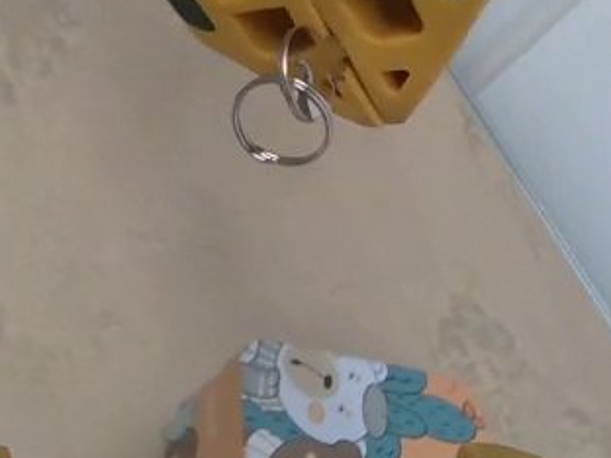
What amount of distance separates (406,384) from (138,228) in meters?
0.157

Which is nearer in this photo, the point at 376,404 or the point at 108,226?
the point at 376,404

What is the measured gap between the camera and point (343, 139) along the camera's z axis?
544mm

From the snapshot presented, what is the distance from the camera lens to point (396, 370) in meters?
0.348

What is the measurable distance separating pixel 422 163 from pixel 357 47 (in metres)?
0.472

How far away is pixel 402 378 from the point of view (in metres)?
0.347

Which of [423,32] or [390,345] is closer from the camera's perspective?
[423,32]

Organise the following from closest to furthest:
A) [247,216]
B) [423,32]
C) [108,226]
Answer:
[423,32], [108,226], [247,216]

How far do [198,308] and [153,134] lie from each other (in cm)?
11.2

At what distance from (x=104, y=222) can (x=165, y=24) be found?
17.3cm

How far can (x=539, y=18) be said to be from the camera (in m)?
0.723

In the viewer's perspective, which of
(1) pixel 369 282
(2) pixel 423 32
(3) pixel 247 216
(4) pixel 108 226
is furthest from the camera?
(1) pixel 369 282

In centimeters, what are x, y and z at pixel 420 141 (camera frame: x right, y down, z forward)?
(8.6, -6.7, 59.9)

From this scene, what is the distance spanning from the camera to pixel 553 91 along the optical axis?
72.2cm

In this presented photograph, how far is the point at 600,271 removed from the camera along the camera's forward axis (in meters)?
0.709

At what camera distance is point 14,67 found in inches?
16.01

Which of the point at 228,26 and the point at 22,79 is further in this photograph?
the point at 22,79

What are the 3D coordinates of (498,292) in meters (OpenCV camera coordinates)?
(0.133, 0.044, 0.553)

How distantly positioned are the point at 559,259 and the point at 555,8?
0.789 feet

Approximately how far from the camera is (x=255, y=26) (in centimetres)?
12.4

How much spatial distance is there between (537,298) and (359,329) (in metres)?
0.182

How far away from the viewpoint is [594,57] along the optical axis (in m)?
0.690

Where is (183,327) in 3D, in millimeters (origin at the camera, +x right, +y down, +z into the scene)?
(-61, 49, 384)
